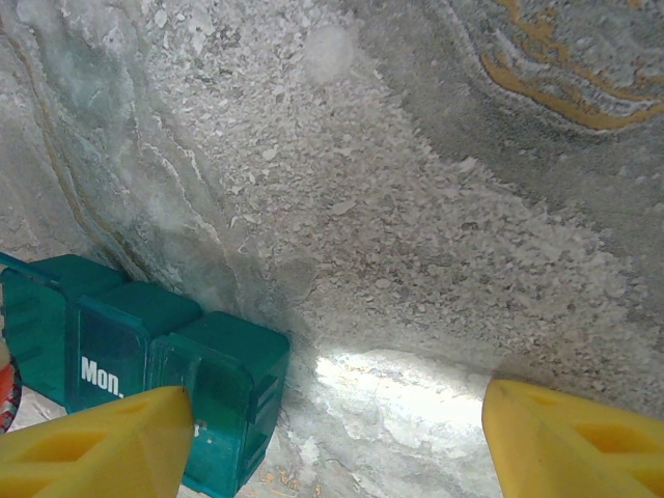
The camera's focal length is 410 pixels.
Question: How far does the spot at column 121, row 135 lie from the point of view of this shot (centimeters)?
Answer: That's 11.6 centimeters.

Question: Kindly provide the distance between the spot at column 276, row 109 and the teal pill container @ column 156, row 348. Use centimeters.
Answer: Around 6.4 centimeters.

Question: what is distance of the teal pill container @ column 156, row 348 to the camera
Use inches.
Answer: Roughly 3.8 inches from the viewpoint.

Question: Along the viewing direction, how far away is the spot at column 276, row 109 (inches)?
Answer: 3.8 inches from the camera.

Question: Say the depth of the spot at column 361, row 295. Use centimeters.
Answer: I'd estimate 10.0 centimeters.

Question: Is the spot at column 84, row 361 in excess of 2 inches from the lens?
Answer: yes

